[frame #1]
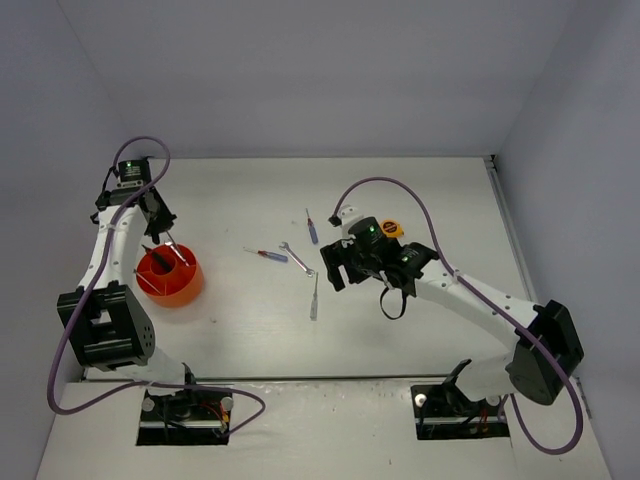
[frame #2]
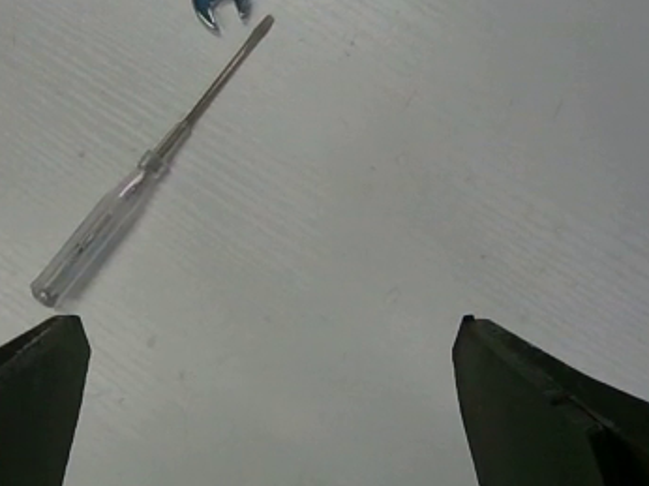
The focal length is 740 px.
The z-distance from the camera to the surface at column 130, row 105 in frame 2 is 27.2 centimetres.
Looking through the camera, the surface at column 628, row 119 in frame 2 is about 27.0 centimetres away.
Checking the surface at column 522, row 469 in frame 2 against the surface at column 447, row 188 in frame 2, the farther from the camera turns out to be the surface at column 447, row 188 in frame 2.
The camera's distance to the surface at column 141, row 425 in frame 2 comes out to 28.5 centimetres.
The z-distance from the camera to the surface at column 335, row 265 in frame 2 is 27.7 centimetres.
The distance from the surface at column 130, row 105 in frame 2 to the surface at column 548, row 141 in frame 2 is 15.4 centimetres.
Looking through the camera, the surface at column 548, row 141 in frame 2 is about 27.1 centimetres away.
